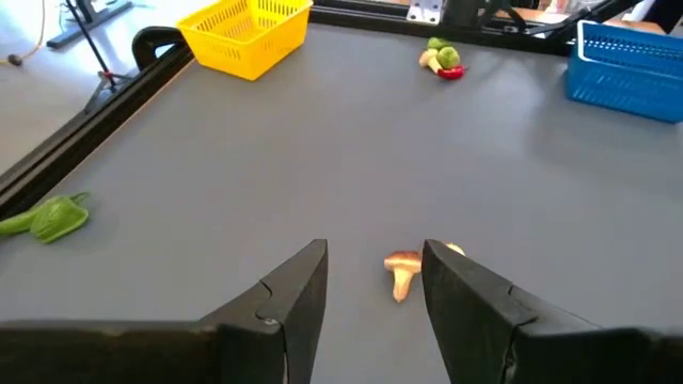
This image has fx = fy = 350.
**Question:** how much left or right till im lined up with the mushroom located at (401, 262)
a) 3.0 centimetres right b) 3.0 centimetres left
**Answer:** a

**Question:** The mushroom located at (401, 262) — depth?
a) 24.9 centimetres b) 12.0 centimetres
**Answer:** a

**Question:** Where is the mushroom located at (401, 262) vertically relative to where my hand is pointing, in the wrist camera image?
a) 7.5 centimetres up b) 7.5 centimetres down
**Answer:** b

